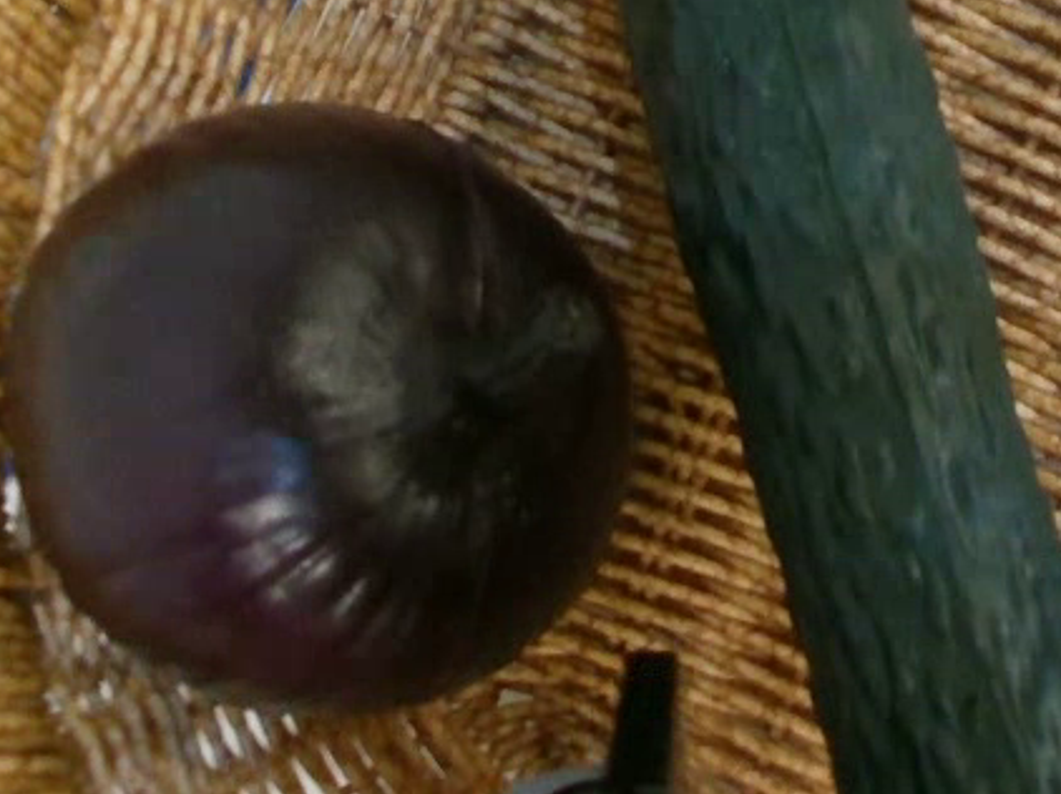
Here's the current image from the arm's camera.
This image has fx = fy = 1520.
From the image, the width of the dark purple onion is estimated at 76 mm.
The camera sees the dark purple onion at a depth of 177 mm.
